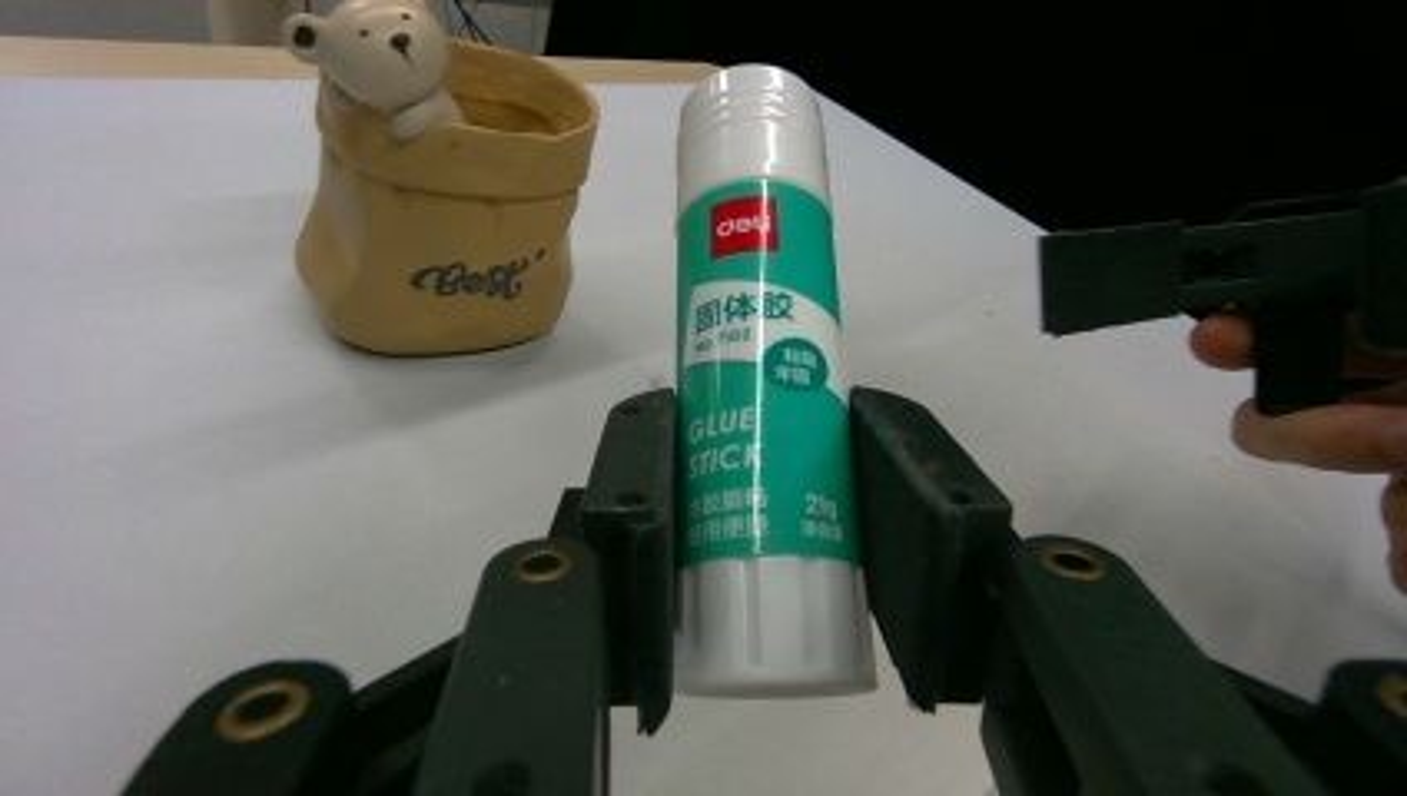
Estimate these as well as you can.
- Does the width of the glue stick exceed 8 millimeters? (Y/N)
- Y
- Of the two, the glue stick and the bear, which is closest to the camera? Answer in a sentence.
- In the depth comparison of the glue stick and the bear, the closer one is the glue stick.
